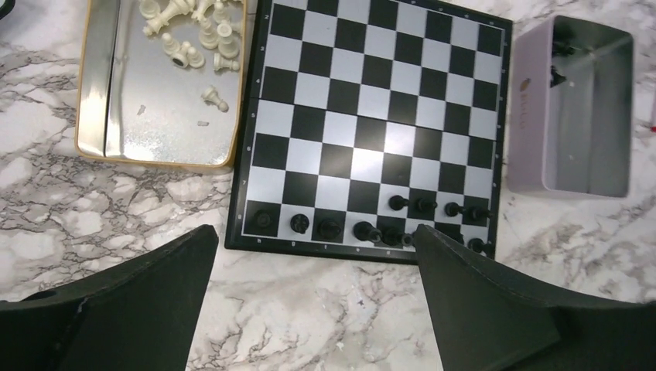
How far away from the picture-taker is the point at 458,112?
1.171 feet

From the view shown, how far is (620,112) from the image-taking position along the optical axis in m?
0.378

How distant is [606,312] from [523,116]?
0.380 m

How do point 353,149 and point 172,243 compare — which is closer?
point 172,243

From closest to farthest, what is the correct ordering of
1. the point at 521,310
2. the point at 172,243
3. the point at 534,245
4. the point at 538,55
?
the point at 521,310 < the point at 172,243 < the point at 538,55 < the point at 534,245

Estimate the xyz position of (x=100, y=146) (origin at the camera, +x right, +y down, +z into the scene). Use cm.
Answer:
(-20.2, -3.8, 29.1)

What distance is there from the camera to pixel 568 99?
406mm

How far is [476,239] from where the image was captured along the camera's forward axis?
0.351 metres

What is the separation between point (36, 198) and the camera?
287 millimetres

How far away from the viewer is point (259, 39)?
0.316m

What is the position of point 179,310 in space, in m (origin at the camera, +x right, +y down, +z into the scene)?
(-0.051, 0.040, 0.111)

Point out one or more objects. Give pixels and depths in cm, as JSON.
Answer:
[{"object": "gold-rimmed shiny tin", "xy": [155, 124], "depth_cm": 30.7}, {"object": "cream-white chessmen", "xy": [209, 35], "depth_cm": 30.8}]

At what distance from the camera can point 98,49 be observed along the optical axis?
279 mm

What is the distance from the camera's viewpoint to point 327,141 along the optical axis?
326 millimetres

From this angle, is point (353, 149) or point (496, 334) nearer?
point (496, 334)

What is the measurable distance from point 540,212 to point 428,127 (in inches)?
7.04

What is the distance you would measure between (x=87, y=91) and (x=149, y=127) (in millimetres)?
55

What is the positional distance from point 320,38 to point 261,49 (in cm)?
6.0
